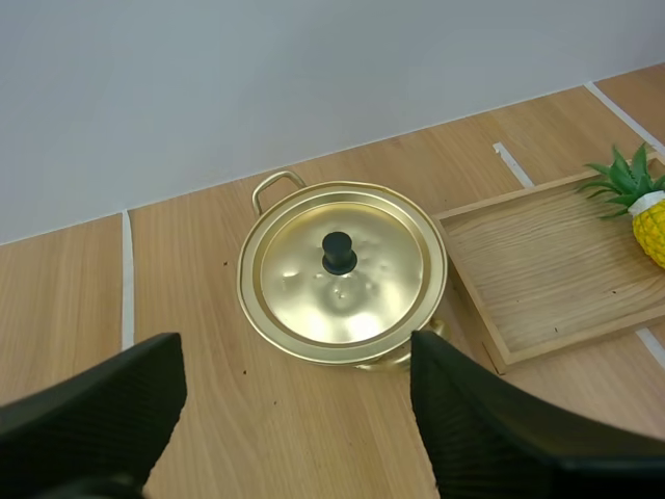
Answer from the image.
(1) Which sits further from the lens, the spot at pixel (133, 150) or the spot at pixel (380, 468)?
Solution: The spot at pixel (133, 150)
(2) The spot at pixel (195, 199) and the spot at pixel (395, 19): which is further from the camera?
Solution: The spot at pixel (195, 199)
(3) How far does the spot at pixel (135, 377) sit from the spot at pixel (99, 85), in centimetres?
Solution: ~35.7 cm
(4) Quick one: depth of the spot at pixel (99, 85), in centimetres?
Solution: ~35.6 cm
